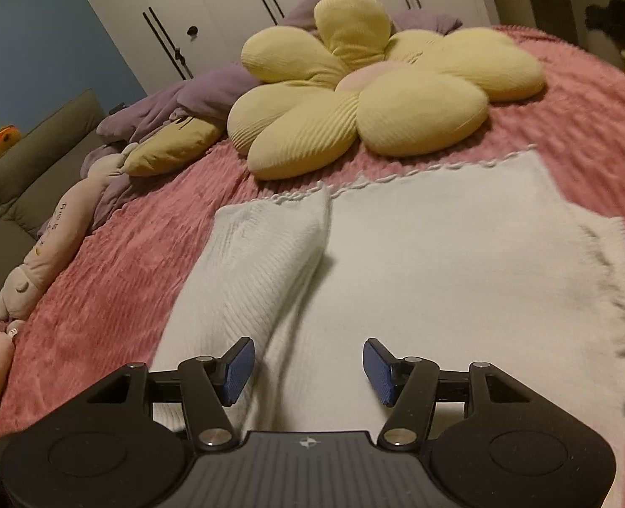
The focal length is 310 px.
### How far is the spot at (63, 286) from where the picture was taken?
Close to 0.57 metres.

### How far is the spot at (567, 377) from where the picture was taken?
Close to 0.10 metres.

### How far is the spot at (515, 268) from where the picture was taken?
Close to 0.16 metres.

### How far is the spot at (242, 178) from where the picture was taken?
Close to 0.46 metres.

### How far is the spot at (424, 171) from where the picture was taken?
Close to 0.26 metres.

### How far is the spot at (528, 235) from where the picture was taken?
Close to 0.17 metres.

